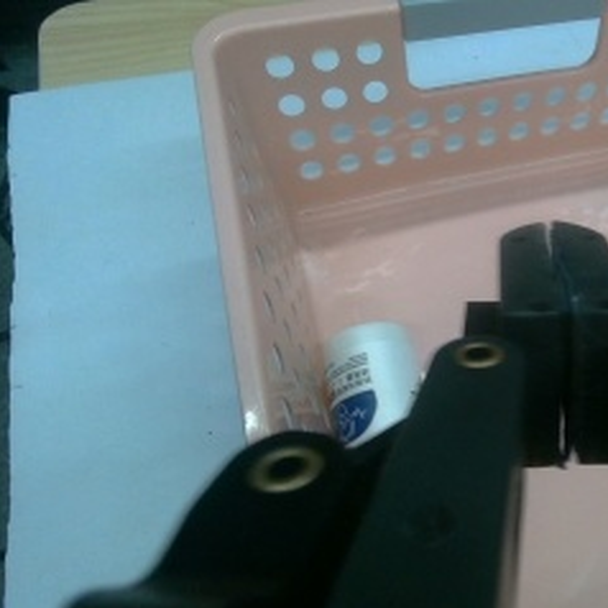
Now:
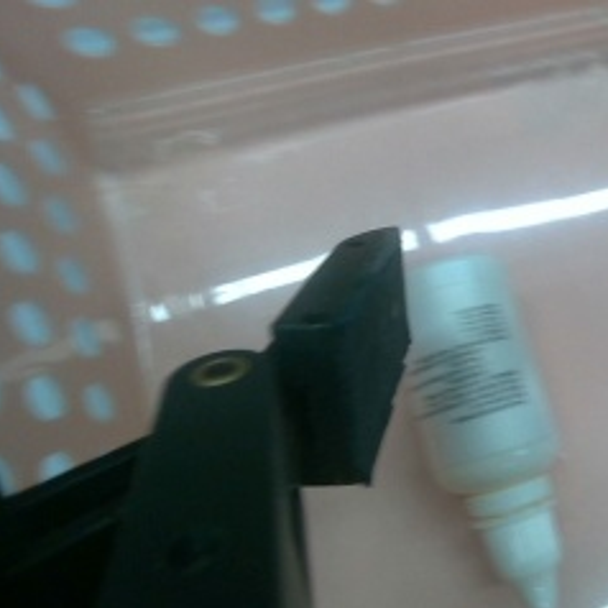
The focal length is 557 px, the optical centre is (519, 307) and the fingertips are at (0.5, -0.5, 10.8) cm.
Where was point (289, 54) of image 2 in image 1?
[420, 178]
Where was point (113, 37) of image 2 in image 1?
[325, 167]
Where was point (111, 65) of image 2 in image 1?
[319, 184]
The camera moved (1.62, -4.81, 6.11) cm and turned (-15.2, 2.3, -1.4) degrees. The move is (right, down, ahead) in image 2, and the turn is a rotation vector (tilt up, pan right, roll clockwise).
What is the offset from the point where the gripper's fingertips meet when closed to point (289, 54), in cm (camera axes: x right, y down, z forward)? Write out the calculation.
Same point in image 1: (420, 178)
Lens distortion: small
Without the rotation = (420, 178) rotated by (15.2, -2.3, 1.4) degrees = (390, 3)
Parallax in x = 390 − 289 = 101 px
Pixels from centre = 390 − 519 = -129 px
Depth = (focal length × move right − pixels from centre × move ahead) ÷ parallax = (557 × 1.62 − (-129) × 6.11) ÷ 101 = (902.34 − (-788.19)) ÷ 101 = 1690.53 ÷ 101 = 16.7 cm
Right of the camera ≈ -7.0 cm
Down from the camera ≈ -7.7 cm
Offset = (right, down, depth) − fingertips = (-7.0, -7.7, 16.7) − (0.5, -0.5, 10.8) = (-7.5, -7.2, 5.9) cm
Between the fingers? no
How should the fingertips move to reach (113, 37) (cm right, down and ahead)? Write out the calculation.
Same point in image 1: (325, 167)
Lens distortion: small
Without the rotation = (325, 167) rotated by (15.2, -2.3, 1.4) degrees = (281, -16)
Parallax in x = 281 − 113 = 168 px
Pixels from centre = 281 − 519 = -238 px
Depth = (focal length × move right − pixels from centre × move ahead) ÷ parallax = (557 × 1.62 − (-238) × 6.11) ÷ 168 = (902.34 − (-1454.18)) ÷ 168 = 2356.52 ÷ 168 = 14.0 cm
Right of the camera = (x − centre x) × depth ÷ focal length = (113 − 519) × 14.0 ÷ 557 = -10.2 cm
Down from the camera = (y − centre y) × depth ÷ focal length = (37 − 307) × 14.0 ÷ 557 = -6.8 cm
Offset = (right, down, depth) − fingertips = (-10.2, -6.8, 14.0) − (0.5, -0.5, 10.8) = (-10.7, -6.3, 3.2) cm
Between the fingers? no
